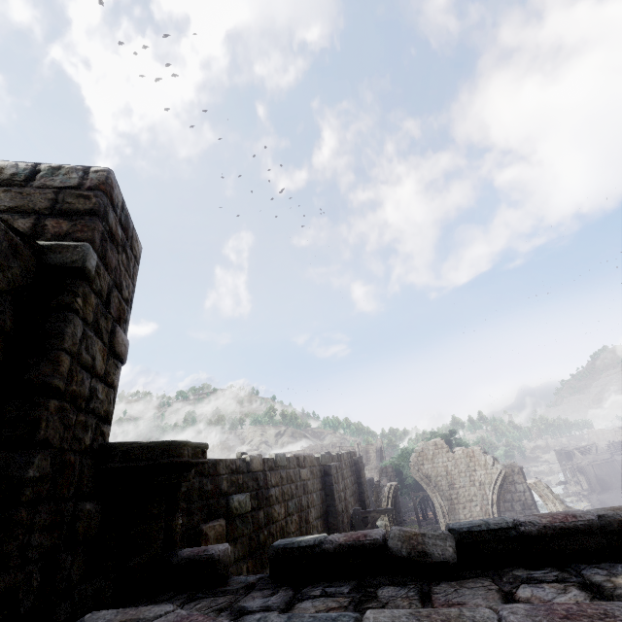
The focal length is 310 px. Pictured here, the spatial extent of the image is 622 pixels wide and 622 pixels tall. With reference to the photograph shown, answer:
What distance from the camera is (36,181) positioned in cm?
296

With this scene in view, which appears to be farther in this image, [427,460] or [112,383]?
[427,460]

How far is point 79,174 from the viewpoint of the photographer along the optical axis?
10.2ft

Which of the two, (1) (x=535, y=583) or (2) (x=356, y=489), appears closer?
(1) (x=535, y=583)

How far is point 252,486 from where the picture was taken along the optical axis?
7746 millimetres

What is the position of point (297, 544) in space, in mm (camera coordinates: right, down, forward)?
(-124, 2212, 2943)

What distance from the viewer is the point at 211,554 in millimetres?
3131

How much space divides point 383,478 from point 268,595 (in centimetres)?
2970

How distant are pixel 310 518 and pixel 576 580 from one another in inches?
394

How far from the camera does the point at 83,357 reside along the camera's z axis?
8.70 ft

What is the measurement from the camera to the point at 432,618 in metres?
1.28

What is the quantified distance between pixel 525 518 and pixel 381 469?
30.2 m

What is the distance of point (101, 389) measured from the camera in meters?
3.03

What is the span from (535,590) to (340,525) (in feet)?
38.9

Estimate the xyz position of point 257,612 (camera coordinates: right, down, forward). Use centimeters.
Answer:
(-39, 219, 226)

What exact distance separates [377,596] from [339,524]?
37.4 feet

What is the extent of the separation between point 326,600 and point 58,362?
2.65 metres

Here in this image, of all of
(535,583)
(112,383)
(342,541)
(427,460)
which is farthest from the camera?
(427,460)

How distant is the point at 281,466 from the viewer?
9.39 metres

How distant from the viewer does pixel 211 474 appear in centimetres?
654

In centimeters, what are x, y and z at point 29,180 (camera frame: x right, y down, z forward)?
(-267, -124, 296)

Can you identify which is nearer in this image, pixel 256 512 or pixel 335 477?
pixel 256 512

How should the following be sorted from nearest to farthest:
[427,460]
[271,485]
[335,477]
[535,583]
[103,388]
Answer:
[535,583], [103,388], [271,485], [335,477], [427,460]
